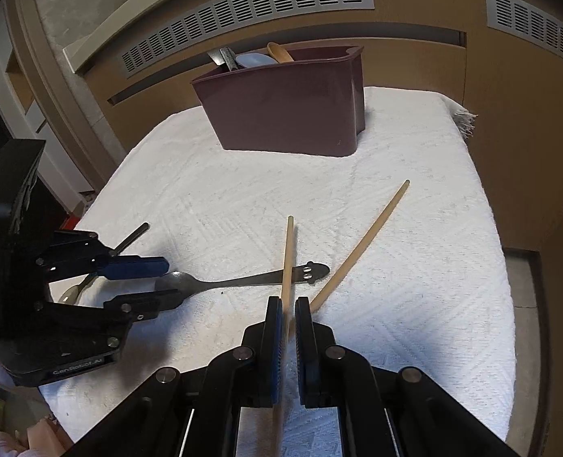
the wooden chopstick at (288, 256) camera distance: 17.1 cm
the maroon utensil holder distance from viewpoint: 22.8 cm
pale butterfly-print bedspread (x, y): Can't see any pale butterfly-print bedspread
